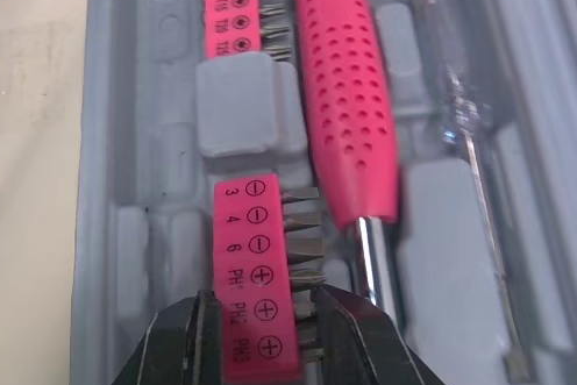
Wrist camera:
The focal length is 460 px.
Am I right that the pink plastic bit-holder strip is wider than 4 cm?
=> Nope.
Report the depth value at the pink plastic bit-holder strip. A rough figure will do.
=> Around 10 cm.
